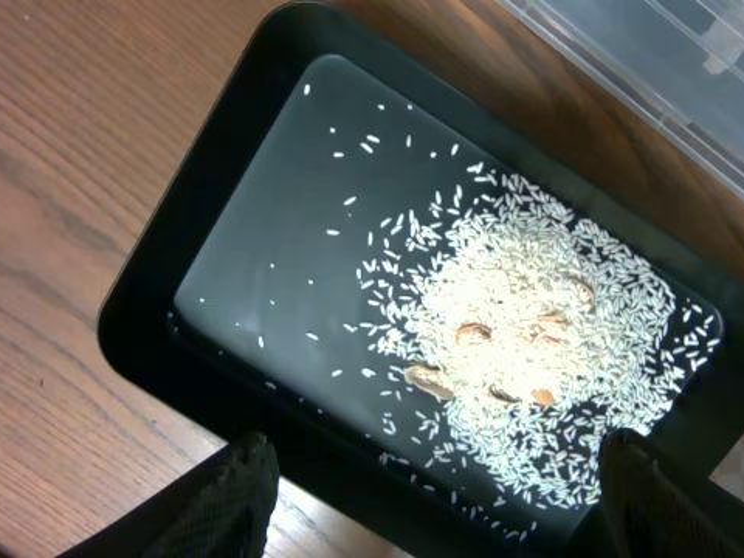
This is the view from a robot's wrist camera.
(1) What advance is still needed to bring the fingertips level with the black tray at (x=214, y=386)?
A) 28.6cm B) 19.7cm C) 13.6cm
Solution: C)
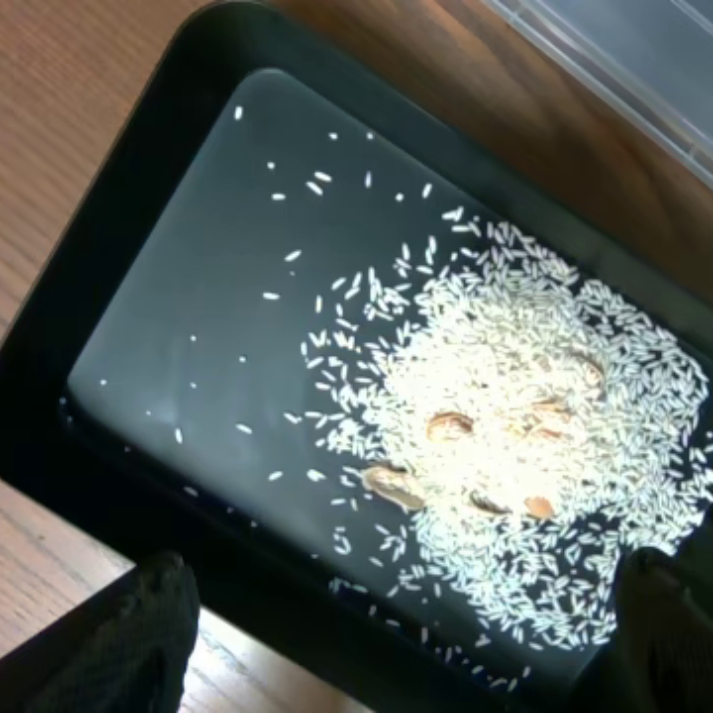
(2) What advance is still needed to bring the fingertips level with the black tray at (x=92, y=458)?
A) 14.6cm B) 30.3cm C) 43.7cm D) 21.0cm
Solution: A)
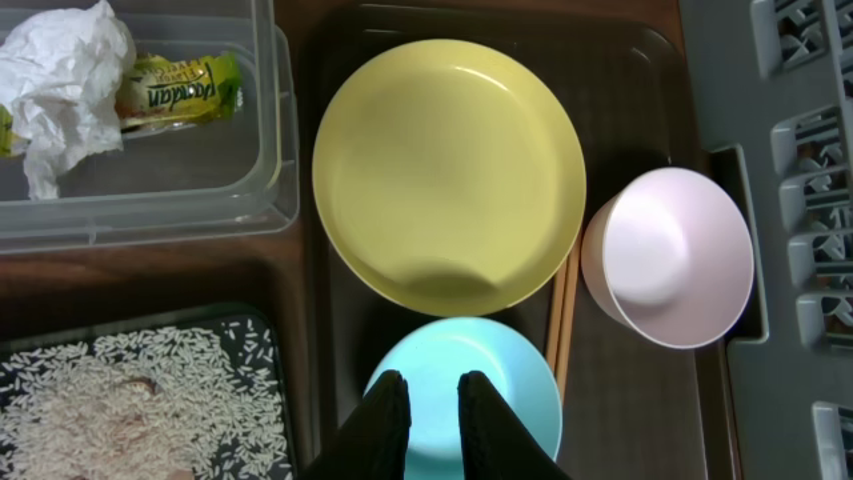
(3) What advance is still needed to bring the fingertips level with the large dark brown serving tray at (x=641, y=434)?
A) 15.1cm B) 28.9cm
Solution: A)
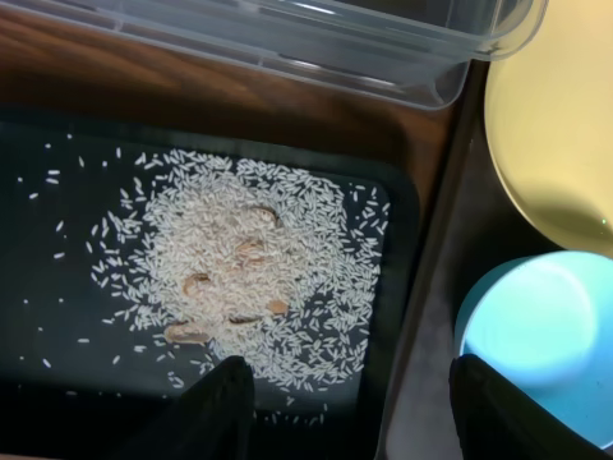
(4) What advance is still needed to bring the fingertips level with the large dark brown serving tray at (x=8, y=410)?
A) 10.8cm B) 7.6cm
Solution: A)
